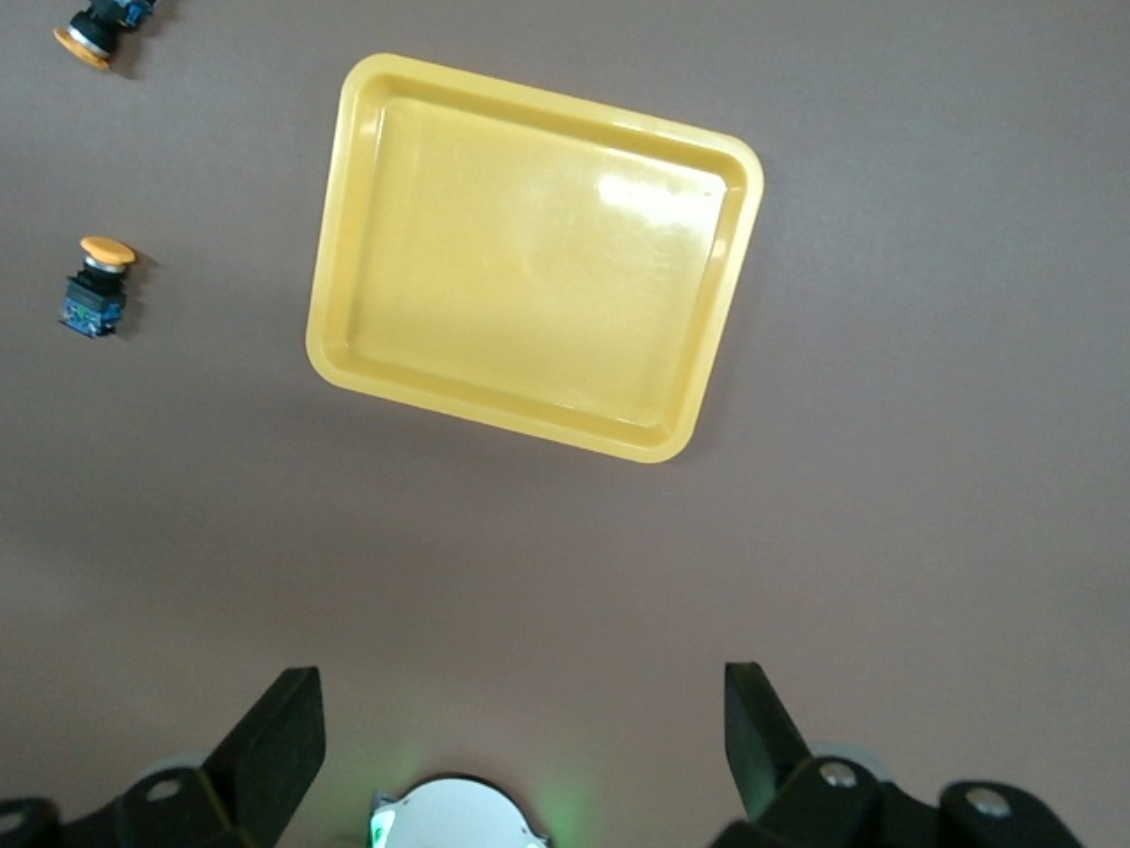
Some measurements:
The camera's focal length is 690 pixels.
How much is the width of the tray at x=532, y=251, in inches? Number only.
13.0

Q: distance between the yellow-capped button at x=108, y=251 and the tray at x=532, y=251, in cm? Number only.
36.0

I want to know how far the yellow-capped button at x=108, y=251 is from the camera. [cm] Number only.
57.3

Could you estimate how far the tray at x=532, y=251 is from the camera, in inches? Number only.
22.2

